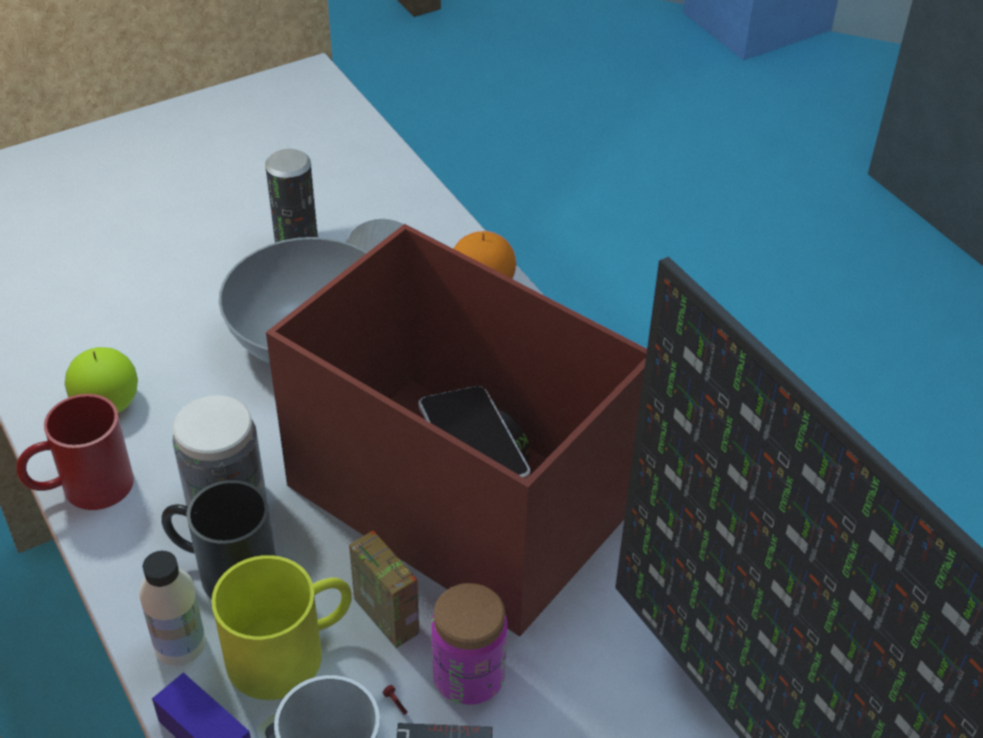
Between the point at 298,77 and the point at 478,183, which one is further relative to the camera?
the point at 478,183

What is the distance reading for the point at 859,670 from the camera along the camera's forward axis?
35.24 inches

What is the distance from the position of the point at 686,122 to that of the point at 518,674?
7.057ft

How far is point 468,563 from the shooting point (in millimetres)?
1297

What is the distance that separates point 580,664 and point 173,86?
40.98 inches

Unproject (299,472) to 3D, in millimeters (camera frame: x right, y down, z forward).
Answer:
(-193, 104, 1406)

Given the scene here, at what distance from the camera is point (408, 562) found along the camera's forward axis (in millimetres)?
1372

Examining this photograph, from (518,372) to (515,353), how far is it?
0.081 feet

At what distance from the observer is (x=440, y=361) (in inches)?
58.67

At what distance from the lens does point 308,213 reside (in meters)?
1.644

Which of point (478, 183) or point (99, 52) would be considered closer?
point (99, 52)

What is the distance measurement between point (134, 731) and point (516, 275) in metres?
0.966

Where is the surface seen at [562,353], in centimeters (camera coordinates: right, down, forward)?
(6.8, -1.5, 135.0)

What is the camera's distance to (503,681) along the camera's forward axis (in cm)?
127.2

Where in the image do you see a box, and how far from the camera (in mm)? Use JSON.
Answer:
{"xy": [385, 588], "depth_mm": 1253}

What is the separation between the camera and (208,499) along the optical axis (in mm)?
1321

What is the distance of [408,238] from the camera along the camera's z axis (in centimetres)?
139.9

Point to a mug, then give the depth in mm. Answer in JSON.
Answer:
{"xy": [223, 522], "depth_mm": 1354}

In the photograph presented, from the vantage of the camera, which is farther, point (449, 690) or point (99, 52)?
point (99, 52)
